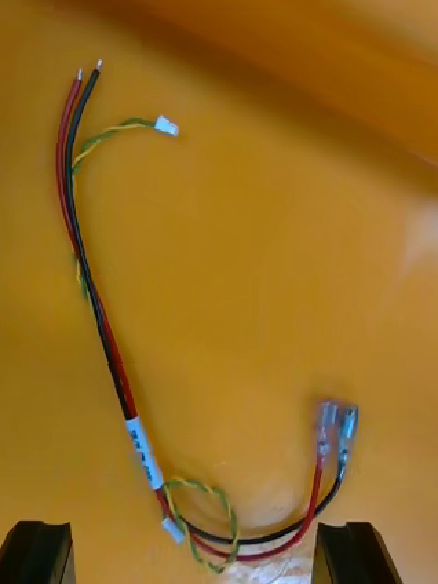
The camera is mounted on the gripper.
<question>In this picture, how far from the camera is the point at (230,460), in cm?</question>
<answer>about 17.4 cm</answer>
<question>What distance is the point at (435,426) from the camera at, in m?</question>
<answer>about 0.170 m</answer>
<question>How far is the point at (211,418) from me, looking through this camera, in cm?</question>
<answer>about 17.0 cm</answer>
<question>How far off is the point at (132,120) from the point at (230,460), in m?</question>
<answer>about 0.108 m</answer>
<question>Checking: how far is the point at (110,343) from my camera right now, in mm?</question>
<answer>about 163 mm</answer>
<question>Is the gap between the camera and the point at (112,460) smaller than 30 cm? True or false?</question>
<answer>true</answer>
